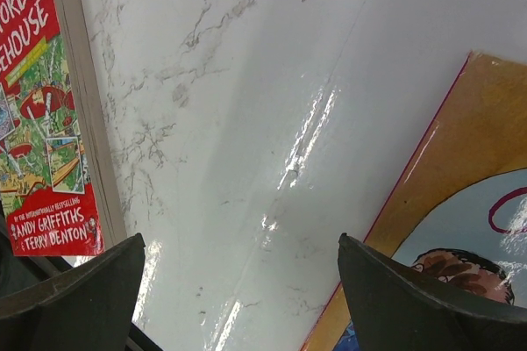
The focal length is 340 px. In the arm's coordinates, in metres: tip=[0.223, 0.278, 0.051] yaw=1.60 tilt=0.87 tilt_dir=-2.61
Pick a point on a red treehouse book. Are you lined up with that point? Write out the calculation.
Red treehouse book: pixel (15, 44)
Spot straight below the gripper: (277, 228)
Error right in the picture ~ -0.195 m
Error up in the picture ~ 0.119 m
Picture right, in the arm's axes = (cos(yaw), sin(yaw)) = (cos(1.60), sin(1.60)) = (-0.029, 1.000)
Picture up, in the arm's axes = (-sin(yaw), cos(yaw)) = (-1.000, -0.029)
Move = error right * picture right + error up * picture up = -0.195 * (-0.029, 1.000) + 0.119 * (-1.000, -0.029) = (-0.113, -0.198) m
Target = tip + move = (0.223, 0.278) + (-0.113, -0.198) = (0.110, 0.080) m
Distance to move = sqrt((-0.113)**2 + (-0.198)**2) = 0.228 m
Lined up (within 0.02 m)? 0.228 >= 0.02, so no
